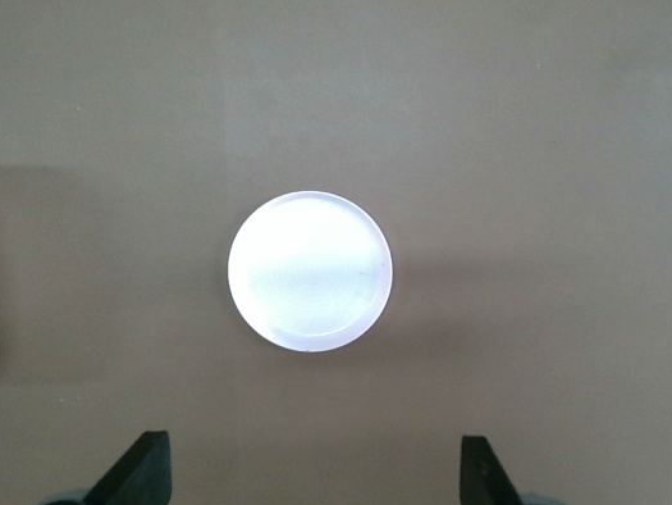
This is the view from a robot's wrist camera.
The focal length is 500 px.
the pale pink plate at (x=310, y=269) distance from lens: 57.7 cm
point (x=447, y=104) depth (from camera): 55.0 cm
Euclidean distance the pale pink plate at (x=310, y=269) to point (x=106, y=118): 28.0 cm
range to point (x=666, y=362): 59.1 cm
depth reading for point (x=324, y=122): 55.5 cm
point (x=341, y=94) camera depth: 55.0 cm
